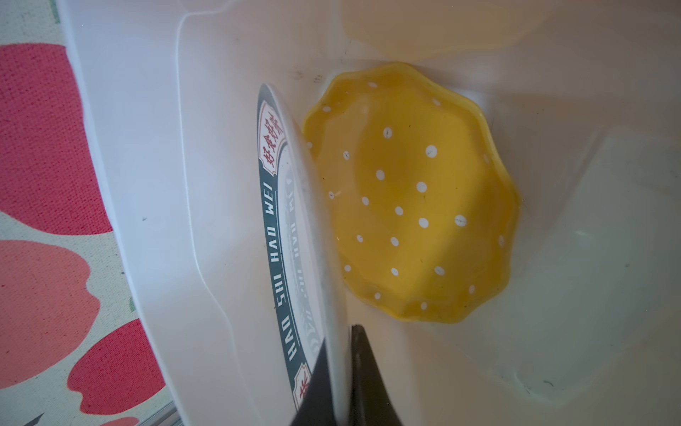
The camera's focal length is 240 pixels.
Input: Which is the far one, the point at (135,393) or the point at (189,41)?
Output: The point at (135,393).
Input: Tell me how far it is between the yellow plate at pixel (413,192) and the point at (420,244). Roughly is fine.
Output: 4 centimetres.
Input: Any idea how far the point at (197,247) is from the point at (76,403)? Roughly is fine.
Output: 39 centimetres.
